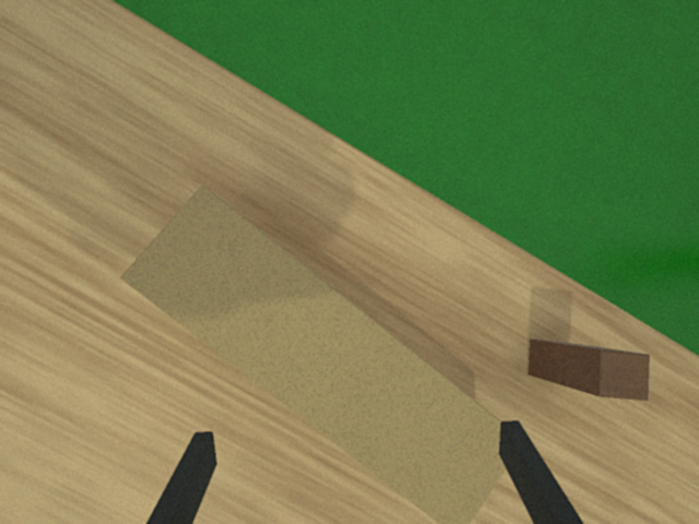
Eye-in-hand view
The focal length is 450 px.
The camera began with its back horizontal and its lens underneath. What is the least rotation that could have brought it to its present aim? 9 degrees.
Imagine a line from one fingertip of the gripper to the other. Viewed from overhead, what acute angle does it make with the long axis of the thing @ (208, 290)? 40 degrees.
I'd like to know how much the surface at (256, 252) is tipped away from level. 0 degrees.
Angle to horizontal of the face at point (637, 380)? 0 degrees.
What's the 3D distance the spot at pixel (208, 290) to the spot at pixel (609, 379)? 18.1 cm.
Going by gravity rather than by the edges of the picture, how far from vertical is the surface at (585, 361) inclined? 0 degrees.
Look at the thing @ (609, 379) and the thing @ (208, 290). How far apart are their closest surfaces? 3.7 cm.
